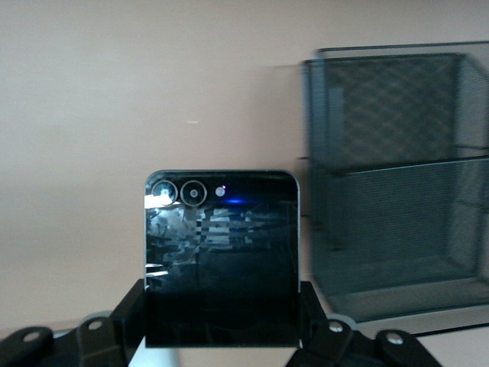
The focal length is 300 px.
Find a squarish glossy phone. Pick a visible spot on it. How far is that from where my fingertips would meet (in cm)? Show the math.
Where the fingertips would meet: pixel (226, 292), depth: about 16.4 cm
Squarish glossy phone: pixel (221, 244), depth: about 14.4 cm
Ahead = object depth - fingertip depth = 14.4 - 16.4 = -2.0 cm
Right of the fingertips: about -0.1 cm
Down from the fingertips: about -3.1 cm
Distance = sqrt(ahead^2 + right^2 + down^2) = sqrt((-2.0)^2 + (-0.1)^2 + (-3.1)^2) = 3.7 cm
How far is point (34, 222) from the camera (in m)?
0.417
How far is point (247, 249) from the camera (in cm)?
14.4
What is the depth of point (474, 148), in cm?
42.7
